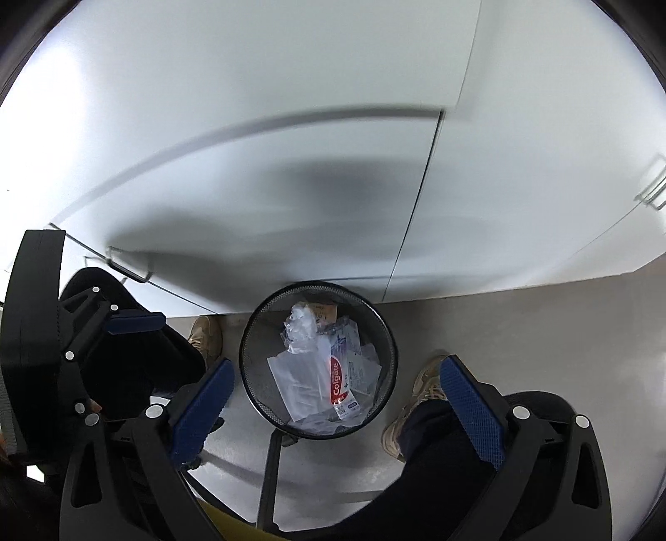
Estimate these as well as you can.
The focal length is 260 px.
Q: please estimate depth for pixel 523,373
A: Pixel 523,373 sits 56.1 centimetres from the camera.
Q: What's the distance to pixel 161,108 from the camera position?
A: The depth at pixel 161,108 is 9.1 centimetres.
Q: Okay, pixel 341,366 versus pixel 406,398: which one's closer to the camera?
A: Of pixel 341,366 and pixel 406,398, the shallower in depth is pixel 341,366.
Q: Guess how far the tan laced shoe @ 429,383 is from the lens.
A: The range from the camera to the tan laced shoe @ 429,383 is 55.4 centimetres.
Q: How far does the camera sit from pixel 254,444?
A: Pixel 254,444 appears at a camera distance of 59.4 centimetres.
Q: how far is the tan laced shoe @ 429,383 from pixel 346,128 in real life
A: The distance separating pixel 346,128 and the tan laced shoe @ 429,383 is roughly 57.2 centimetres.
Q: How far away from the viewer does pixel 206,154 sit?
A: The picture puts pixel 206,154 at a depth of 14.2 centimetres.
